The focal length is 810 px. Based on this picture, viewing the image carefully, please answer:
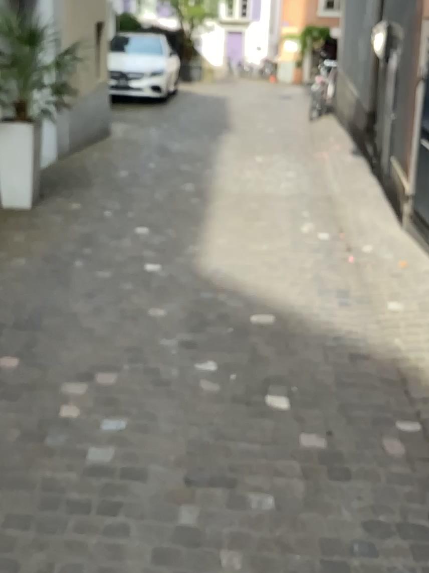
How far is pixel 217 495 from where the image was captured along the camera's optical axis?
2.75 meters

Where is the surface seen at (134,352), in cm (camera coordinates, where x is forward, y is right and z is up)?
(378, -37, -30)

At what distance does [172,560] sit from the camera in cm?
243

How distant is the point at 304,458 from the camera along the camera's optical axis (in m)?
3.01

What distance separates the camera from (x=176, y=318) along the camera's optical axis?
420 centimetres

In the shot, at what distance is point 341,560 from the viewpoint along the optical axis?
2491 mm

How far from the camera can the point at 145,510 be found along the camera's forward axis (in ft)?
8.66

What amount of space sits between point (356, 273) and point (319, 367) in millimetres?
1384

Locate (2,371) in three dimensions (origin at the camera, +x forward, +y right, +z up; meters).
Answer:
(3.49, -0.91, -0.36)

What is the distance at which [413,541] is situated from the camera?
8.51 feet

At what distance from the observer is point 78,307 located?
4.25 m

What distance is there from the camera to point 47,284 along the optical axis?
4541mm

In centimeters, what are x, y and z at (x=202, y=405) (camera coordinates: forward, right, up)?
(334, -5, -47)
